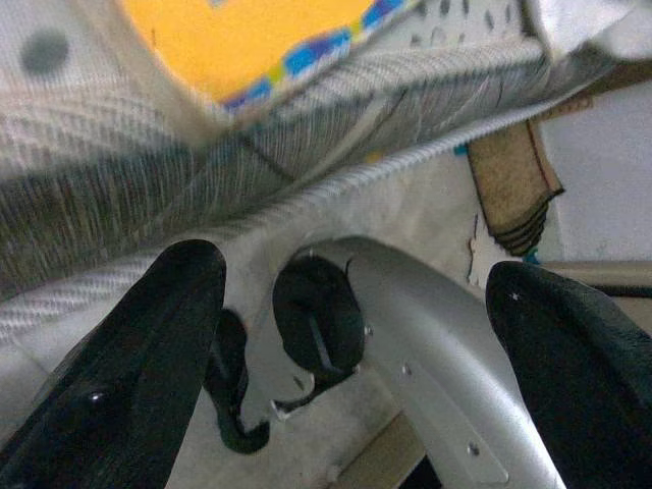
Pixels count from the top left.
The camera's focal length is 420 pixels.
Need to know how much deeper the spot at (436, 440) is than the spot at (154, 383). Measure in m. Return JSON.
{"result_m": 0.151}
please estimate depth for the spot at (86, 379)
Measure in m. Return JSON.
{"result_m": 0.057}
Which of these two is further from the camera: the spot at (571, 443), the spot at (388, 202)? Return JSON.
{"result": "spot at (388, 202)"}
